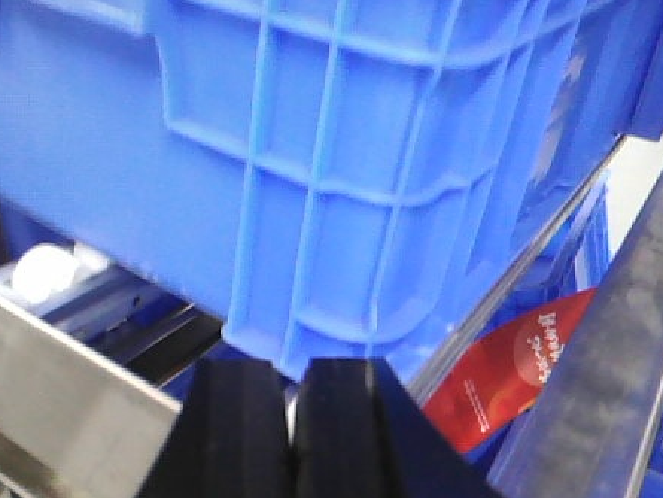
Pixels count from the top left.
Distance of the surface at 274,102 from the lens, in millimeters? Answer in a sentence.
The camera sees the surface at 274,102 at a depth of 239 millimeters.
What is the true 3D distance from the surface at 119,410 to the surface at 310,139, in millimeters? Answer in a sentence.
Between the surface at 119,410 and the surface at 310,139, the distance is 108 millimeters.
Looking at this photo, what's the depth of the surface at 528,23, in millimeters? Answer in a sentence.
The camera is separated from the surface at 528,23 by 249 millimeters.
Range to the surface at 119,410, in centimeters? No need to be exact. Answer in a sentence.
The depth of the surface at 119,410 is 24 centimeters.
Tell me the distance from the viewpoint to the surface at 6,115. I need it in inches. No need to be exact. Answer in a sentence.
Seen from the camera, the surface at 6,115 lies at a depth of 13 inches.
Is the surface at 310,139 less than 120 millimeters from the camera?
No.
